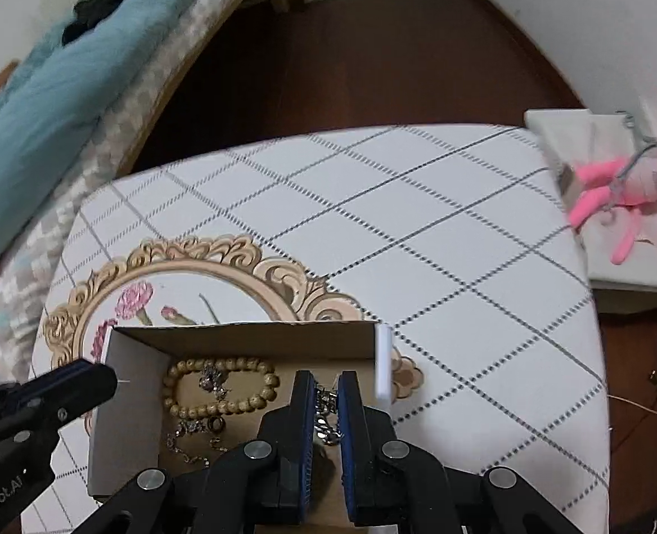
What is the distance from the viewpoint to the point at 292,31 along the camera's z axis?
1.459 meters

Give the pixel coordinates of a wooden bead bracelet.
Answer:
(221, 363)

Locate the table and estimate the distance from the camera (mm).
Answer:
[441, 225], 261 mm

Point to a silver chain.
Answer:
(325, 411)

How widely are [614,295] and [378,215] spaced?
52.1 centimetres

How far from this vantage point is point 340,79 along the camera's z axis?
1139 millimetres

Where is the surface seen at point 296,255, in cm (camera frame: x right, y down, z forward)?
(-2.5, -0.9, 27.6)

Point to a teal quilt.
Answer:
(47, 107)

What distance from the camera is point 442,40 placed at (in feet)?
3.854

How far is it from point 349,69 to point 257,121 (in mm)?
407

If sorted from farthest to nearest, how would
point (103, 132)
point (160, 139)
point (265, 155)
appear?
point (160, 139), point (103, 132), point (265, 155)

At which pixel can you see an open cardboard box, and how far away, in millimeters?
(126, 360), 205 millimeters

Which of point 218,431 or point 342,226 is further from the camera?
point 342,226

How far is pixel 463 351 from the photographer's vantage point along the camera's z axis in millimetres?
214

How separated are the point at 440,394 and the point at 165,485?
0.185 metres

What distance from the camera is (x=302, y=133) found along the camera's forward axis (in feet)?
3.368

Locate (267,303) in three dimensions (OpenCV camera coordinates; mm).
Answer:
(-47, 27, 262)

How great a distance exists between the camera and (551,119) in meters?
0.594

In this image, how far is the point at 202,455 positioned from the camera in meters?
0.213

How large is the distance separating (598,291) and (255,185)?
571 mm

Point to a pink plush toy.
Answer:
(649, 180)

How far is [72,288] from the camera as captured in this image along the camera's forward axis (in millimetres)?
328
